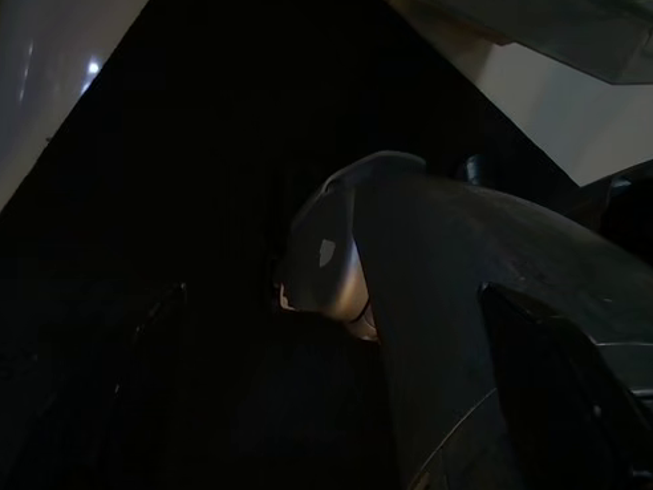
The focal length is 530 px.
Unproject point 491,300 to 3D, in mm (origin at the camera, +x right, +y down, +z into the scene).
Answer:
(34, 11, 110)

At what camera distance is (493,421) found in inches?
4.44

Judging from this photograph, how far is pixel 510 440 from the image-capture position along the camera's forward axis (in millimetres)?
98

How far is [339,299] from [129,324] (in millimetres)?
196

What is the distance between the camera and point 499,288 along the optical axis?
11.0 centimetres

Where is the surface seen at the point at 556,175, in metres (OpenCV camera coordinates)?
(0.296, -0.089, 0.700)

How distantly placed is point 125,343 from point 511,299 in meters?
0.070

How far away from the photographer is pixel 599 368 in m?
0.081

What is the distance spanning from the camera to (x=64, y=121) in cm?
53.9

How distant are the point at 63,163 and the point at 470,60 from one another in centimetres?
48.4

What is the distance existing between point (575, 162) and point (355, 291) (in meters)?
0.539

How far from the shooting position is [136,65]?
553mm

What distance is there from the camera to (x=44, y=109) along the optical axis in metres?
0.532

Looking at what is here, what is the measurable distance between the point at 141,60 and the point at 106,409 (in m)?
0.556

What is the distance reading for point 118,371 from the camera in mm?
78

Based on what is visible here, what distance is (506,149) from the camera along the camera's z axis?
0.679 meters

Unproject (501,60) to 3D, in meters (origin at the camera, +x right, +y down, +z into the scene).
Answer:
(0.212, -0.224, 0.654)
